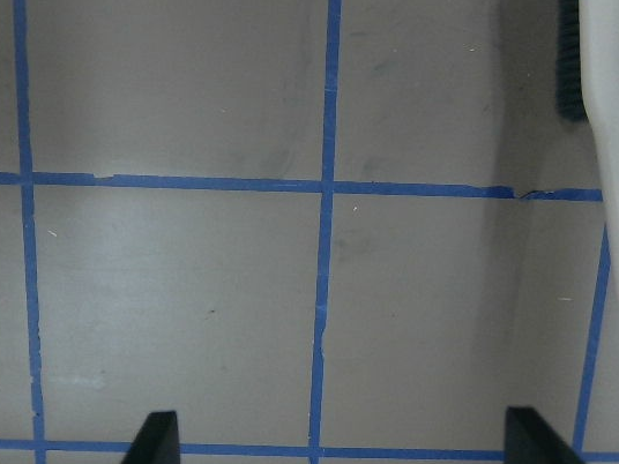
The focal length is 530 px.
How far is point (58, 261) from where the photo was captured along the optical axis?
443 mm

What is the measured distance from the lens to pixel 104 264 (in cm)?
44.4

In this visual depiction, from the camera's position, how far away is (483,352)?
46.8cm

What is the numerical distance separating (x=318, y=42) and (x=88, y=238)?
245 millimetres

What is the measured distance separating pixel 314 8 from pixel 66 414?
40.4cm

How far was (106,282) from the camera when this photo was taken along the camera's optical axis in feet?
1.468

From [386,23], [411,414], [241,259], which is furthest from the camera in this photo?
[411,414]

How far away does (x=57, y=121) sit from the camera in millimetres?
419

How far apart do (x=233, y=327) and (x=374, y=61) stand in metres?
0.248

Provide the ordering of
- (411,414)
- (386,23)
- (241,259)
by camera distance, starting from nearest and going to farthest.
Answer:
(386,23), (241,259), (411,414)

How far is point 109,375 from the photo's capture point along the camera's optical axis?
1.523 feet

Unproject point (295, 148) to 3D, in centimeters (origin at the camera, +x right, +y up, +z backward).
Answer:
(-1.2, 6.8, -42.9)

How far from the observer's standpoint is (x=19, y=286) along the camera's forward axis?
0.446 metres

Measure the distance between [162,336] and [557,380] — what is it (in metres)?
0.348

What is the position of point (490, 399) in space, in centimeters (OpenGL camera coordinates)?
(16.0, -14.9, -47.7)

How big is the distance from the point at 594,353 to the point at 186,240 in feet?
1.201

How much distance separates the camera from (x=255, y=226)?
44.1 centimetres

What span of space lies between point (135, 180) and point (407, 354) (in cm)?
27.3

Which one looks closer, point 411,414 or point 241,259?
point 241,259

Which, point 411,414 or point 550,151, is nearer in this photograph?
point 550,151

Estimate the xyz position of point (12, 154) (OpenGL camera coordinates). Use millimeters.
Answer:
(-238, 63, -423)

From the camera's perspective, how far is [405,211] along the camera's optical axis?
1.450ft
